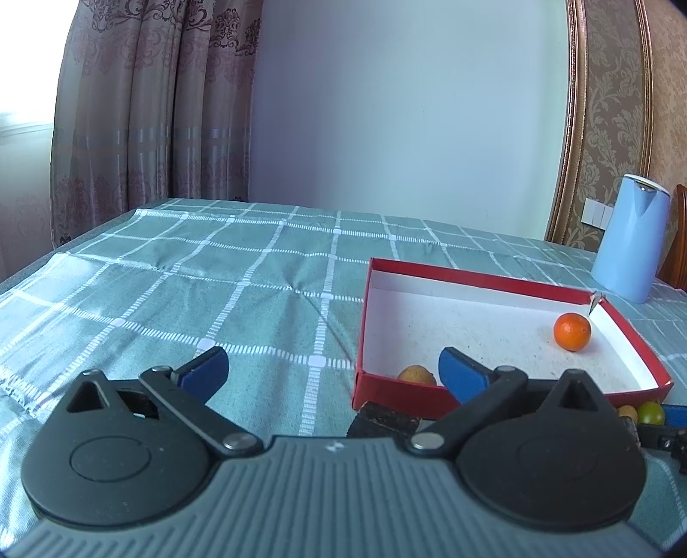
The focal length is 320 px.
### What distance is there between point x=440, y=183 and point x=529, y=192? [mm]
Close to 348 mm.

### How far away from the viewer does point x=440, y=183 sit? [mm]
Estimated at 1110 mm.

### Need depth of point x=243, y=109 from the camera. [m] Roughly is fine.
1.18 m, roughly.

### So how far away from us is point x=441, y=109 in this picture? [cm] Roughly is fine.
101 cm.

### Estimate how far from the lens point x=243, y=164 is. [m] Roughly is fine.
I'd say 1.28 m.

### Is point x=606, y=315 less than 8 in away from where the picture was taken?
no

